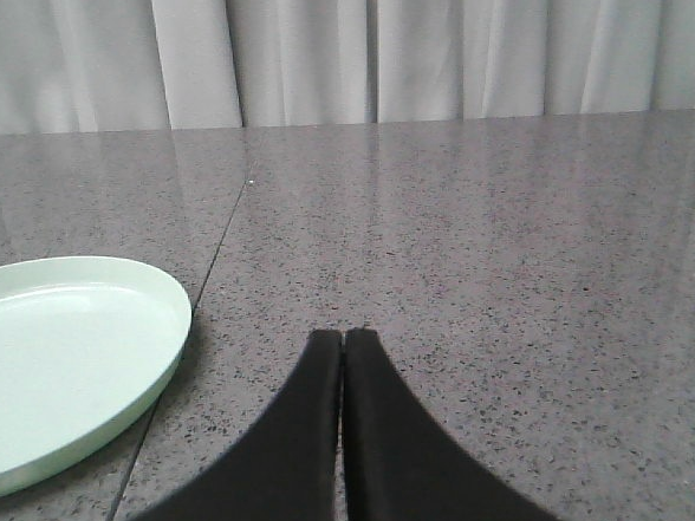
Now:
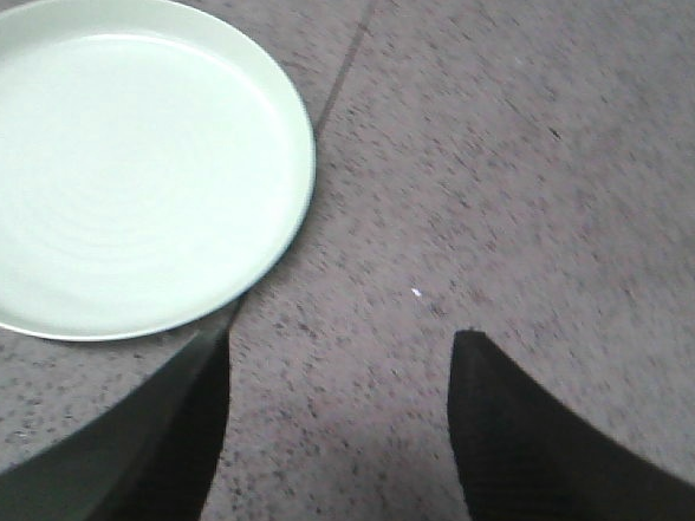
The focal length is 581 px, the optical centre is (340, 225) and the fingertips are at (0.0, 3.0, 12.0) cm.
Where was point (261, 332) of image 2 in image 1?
[171, 446]
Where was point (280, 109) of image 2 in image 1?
[166, 301]
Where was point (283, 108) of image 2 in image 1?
[168, 300]
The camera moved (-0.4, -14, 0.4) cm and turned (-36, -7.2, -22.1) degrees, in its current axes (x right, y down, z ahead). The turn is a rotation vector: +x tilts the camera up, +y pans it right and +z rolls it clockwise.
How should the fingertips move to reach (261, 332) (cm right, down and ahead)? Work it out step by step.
In image 1: (171, 446)
Lens distortion: small
Without the rotation = (171, 446) rotated by (36, 7.2, 22.1) degrees = (251, 11)
Disparity in y = 11 - 332 = -321 px
Pixels from centre = 11 - 225 = -214 px
Depth = (focal length × move down - pixels from centre × move ahead) / disparity = (581 × (-14) - (-214) × 0.4) / (-321) = (-8134 - (-85.6)) / (-321) = -8048.4 / (-321) = 25.1 cm
Right of the camera = (x - centre x) × depth / focal length = (261 - 340) × 25.1 / 581 = -3.4 cm
Down from the camera = (y - centre y) × depth / focal length = (332 - 225) × 25.1 / 581 = 4.6 cm
Offset = (right, down, depth) - fingertips = (-3.4, 4.6, 25.1) - (0.0, 3.0, 12.0) = (-3.4, 1.6, 13.1) cm
Between the fingers? no
